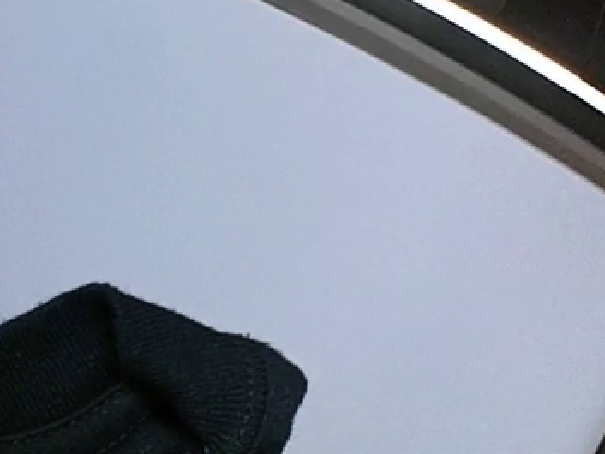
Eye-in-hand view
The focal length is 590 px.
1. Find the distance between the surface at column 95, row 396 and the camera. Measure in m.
Roughly 0.09 m.
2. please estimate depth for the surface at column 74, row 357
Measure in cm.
It's roughly 9 cm from the lens.
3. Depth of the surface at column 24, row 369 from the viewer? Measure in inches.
It's roughly 4 in from the lens.
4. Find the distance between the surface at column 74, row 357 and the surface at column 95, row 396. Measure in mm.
They're about 8 mm apart.
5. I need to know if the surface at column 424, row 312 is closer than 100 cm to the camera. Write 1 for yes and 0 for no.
1
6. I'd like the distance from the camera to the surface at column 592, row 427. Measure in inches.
28 in, roughly.
